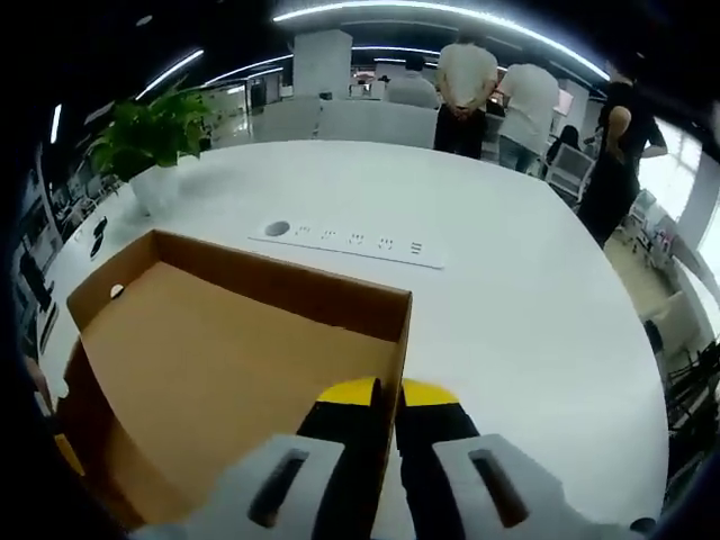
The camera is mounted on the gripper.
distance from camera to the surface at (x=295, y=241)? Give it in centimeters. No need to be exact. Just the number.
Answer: 32
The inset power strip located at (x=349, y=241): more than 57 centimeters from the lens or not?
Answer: No.
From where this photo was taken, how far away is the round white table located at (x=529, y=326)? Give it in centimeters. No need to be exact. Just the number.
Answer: 24
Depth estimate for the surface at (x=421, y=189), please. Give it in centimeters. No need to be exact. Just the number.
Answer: 48
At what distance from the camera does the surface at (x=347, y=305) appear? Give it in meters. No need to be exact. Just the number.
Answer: 0.15
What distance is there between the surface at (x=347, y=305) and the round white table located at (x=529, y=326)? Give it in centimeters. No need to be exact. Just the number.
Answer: 22
